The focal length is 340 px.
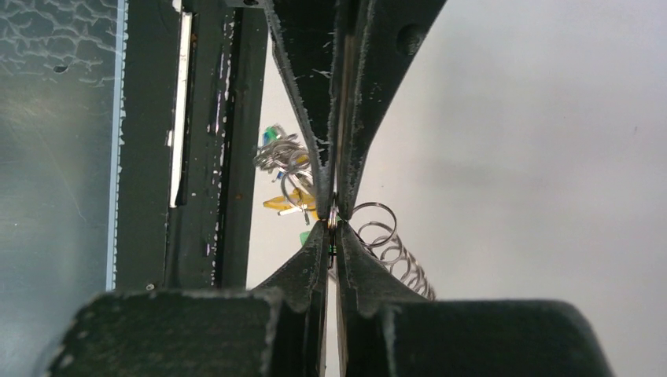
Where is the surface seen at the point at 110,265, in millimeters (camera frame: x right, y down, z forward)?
(-279, 94, 413)

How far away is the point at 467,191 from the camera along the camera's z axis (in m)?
0.463

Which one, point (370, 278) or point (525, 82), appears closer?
point (370, 278)

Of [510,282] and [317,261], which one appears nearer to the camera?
[317,261]

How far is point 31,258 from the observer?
1.318ft

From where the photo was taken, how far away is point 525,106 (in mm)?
458

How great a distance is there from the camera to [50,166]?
0.392 metres

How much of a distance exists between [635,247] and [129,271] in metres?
0.714

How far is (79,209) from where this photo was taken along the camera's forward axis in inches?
15.81

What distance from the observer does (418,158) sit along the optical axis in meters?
0.448

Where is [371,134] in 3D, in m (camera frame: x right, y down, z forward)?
(0.012, -0.018, 0.114)

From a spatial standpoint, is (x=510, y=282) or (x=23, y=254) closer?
(x=23, y=254)

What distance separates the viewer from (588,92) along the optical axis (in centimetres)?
46.8

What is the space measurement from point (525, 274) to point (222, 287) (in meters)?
0.427

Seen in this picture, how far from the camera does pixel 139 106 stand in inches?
15.59

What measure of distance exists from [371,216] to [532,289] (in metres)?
0.268

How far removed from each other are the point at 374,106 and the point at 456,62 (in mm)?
389
